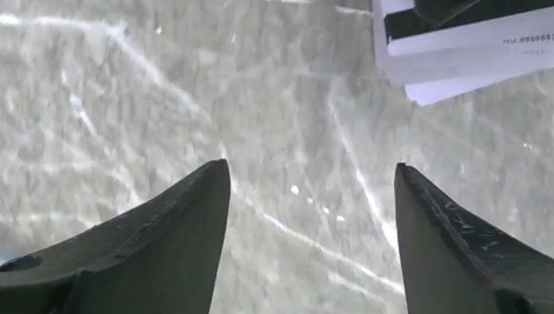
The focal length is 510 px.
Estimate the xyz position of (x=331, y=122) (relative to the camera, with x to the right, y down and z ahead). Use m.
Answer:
(0.029, -0.018, 0.268)

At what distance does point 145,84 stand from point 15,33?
0.090 m

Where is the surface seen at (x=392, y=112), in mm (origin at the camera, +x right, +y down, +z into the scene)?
(59, -23, 255)

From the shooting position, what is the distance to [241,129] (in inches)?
11.24

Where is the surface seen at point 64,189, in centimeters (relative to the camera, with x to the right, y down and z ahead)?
(-13.2, 2.0, 33.6)

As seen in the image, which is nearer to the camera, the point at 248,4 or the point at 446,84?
the point at 446,84

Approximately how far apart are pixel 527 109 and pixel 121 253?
211 mm

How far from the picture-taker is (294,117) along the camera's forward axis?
0.897 feet

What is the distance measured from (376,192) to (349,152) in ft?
0.085

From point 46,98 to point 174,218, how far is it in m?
0.254

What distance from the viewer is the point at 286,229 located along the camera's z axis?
293mm

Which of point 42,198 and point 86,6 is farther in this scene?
point 42,198

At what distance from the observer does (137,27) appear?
0.290m

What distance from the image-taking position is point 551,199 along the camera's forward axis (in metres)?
0.241

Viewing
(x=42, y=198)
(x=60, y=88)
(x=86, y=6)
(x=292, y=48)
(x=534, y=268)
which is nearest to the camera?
(x=534, y=268)

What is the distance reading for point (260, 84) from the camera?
27.5 centimetres

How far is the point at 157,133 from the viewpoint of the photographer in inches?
11.95

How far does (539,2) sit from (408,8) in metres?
0.058

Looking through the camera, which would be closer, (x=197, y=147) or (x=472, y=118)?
(x=472, y=118)

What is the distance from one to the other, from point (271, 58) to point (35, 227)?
199mm

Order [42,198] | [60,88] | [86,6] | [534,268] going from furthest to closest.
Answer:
1. [42,198]
2. [60,88]
3. [86,6]
4. [534,268]

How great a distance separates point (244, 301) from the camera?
0.315 metres

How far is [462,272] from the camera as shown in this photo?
0.243 feet
